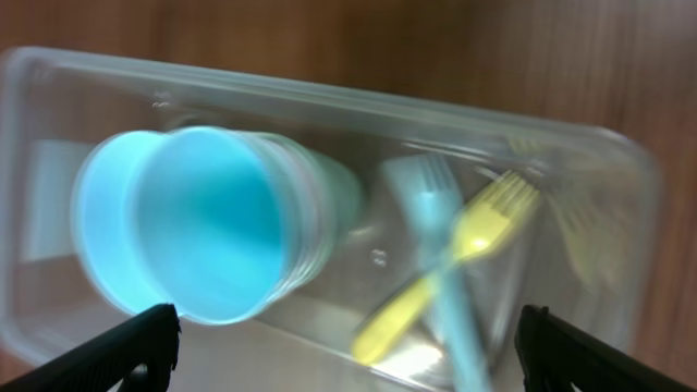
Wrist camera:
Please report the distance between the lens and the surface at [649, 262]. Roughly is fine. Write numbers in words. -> eight inches
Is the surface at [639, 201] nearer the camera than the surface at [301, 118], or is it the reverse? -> the surface at [639, 201]
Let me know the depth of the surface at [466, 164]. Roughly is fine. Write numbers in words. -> nine inches
